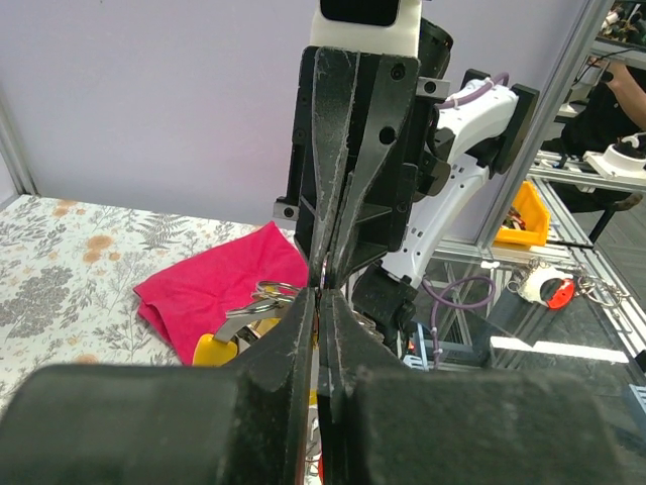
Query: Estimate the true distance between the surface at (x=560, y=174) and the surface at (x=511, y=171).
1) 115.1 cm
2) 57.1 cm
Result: 2) 57.1 cm
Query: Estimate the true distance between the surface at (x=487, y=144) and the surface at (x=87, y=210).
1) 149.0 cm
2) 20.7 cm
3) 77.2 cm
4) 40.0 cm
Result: 3) 77.2 cm
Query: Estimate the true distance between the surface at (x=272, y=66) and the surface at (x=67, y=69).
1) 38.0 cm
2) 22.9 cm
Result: 1) 38.0 cm
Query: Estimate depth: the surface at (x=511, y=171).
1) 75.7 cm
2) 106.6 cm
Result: 1) 75.7 cm
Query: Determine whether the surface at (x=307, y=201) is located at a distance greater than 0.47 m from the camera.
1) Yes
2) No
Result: 2) No
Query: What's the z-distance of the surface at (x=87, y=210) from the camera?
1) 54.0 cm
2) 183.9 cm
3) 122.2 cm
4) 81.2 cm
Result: 4) 81.2 cm
